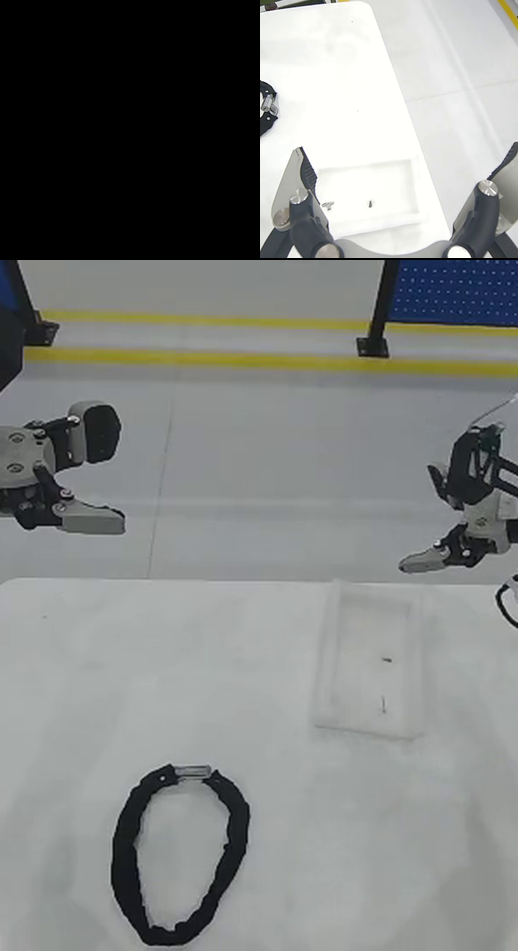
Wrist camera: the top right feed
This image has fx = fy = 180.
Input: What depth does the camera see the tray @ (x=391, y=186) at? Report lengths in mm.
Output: 420 millimeters
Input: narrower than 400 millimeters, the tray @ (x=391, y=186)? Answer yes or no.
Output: yes
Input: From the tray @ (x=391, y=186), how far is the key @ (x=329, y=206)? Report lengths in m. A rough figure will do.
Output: 0.14 meters
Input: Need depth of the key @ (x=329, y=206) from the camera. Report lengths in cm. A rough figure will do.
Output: 39 centimeters
